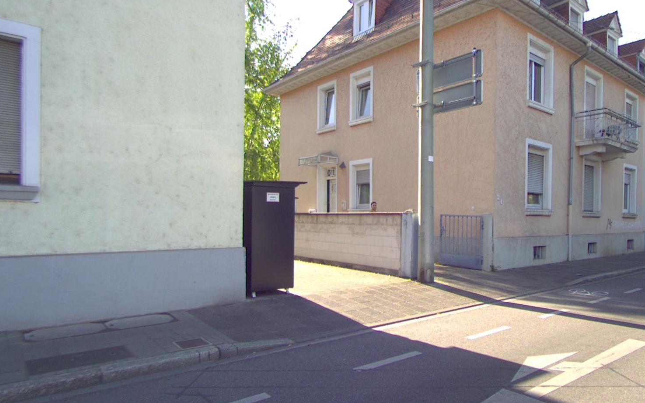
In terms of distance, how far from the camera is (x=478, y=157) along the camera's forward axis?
485 inches

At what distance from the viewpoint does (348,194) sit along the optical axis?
56.1 ft

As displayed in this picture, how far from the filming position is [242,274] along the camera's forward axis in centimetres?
723

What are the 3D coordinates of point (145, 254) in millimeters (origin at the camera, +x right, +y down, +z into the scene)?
(-2533, 734, 6368)

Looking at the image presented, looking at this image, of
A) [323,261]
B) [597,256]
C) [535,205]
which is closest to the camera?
[323,261]

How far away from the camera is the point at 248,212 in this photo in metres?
7.67

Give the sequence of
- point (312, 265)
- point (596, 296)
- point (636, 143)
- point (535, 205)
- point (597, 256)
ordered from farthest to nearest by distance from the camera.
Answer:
1. point (636, 143)
2. point (597, 256)
3. point (535, 205)
4. point (312, 265)
5. point (596, 296)

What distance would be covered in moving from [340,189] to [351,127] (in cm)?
239

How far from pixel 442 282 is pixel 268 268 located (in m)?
4.00

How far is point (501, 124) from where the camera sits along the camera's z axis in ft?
39.5

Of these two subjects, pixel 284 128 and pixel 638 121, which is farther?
pixel 284 128

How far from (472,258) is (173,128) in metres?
8.73

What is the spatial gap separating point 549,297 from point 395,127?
8.22 meters

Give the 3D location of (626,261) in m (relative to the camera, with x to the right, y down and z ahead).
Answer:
(10.37, 1.96, 14.04)

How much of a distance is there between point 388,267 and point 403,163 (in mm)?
5271

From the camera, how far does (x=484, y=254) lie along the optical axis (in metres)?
11.7

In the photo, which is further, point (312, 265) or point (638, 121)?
point (638, 121)

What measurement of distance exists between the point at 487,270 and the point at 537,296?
10.0 ft

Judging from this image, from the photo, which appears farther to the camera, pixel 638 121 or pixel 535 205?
pixel 638 121

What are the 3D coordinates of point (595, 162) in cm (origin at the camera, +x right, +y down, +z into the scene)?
(1061, -148, 1626)

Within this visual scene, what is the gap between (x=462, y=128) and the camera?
42.0 feet

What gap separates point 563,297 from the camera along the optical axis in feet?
27.1

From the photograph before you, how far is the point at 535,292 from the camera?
8.83m
